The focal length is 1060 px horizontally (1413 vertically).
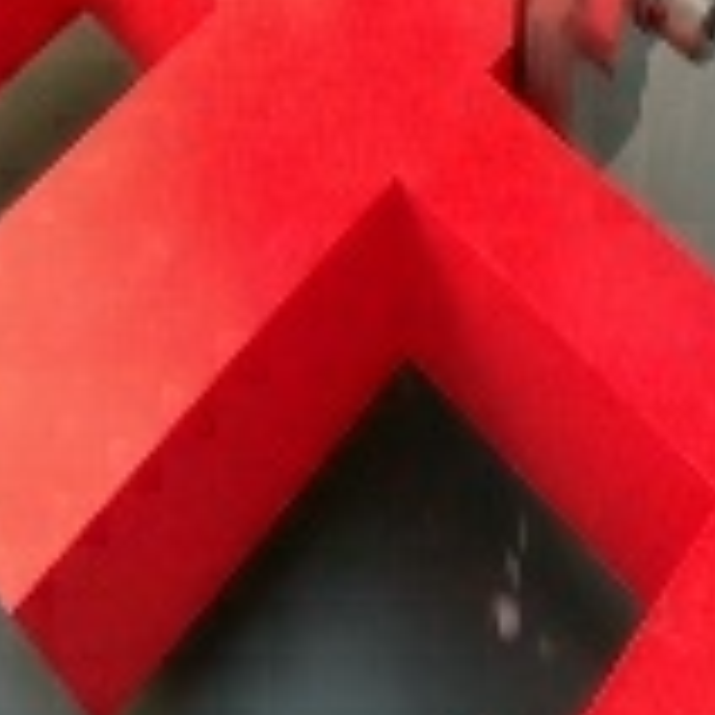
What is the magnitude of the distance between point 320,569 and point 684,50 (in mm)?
69

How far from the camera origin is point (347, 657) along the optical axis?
139mm

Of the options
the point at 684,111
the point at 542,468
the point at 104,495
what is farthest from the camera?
the point at 684,111

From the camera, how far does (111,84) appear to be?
0.182 metres

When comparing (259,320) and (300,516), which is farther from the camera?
(300,516)

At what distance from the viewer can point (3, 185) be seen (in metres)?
0.175

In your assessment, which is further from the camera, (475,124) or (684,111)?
(684,111)

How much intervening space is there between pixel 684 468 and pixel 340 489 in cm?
5.3

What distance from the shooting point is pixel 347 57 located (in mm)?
134

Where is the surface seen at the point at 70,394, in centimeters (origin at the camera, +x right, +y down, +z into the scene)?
(-3.2, 0.3, 11.8)

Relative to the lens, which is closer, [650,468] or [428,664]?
[650,468]

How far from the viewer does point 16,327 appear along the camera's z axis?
0.122m

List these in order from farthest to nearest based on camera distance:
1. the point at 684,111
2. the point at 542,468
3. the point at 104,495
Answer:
the point at 684,111
the point at 542,468
the point at 104,495

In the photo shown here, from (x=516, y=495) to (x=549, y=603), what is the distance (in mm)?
12

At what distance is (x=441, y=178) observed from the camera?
4.93 inches

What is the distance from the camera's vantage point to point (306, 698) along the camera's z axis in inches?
5.40

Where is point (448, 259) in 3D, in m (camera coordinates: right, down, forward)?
(0.011, -0.009, 0.127)

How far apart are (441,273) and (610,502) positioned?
0.095 ft

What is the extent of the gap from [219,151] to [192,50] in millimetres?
14

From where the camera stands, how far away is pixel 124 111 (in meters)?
0.134

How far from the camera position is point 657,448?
0.367 ft

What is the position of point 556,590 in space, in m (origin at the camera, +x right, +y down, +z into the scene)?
(0.026, 0.023, 0.139)

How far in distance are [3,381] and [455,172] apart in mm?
55
